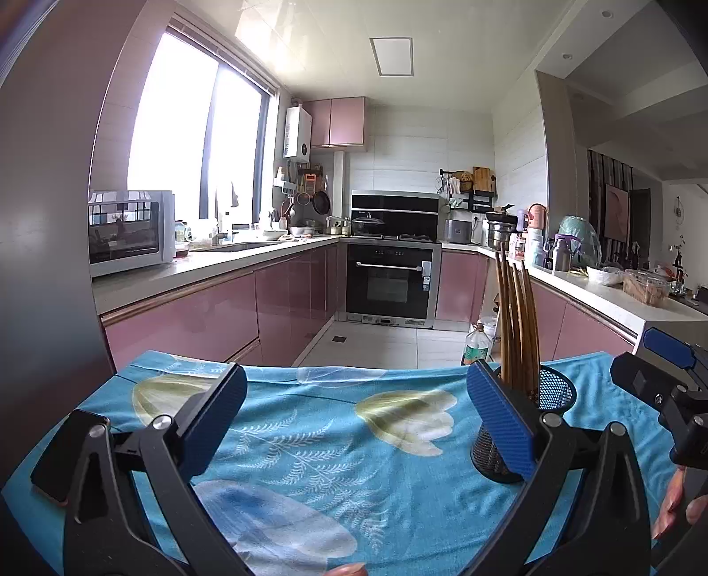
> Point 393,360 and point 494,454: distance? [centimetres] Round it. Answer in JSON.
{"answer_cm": 174}
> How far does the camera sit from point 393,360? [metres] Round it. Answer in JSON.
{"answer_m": 1.90}
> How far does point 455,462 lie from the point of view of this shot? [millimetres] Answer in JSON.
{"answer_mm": 225}
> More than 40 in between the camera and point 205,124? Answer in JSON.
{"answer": true}
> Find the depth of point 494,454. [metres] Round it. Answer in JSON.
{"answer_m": 0.20}
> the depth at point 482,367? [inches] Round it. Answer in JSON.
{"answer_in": 4}
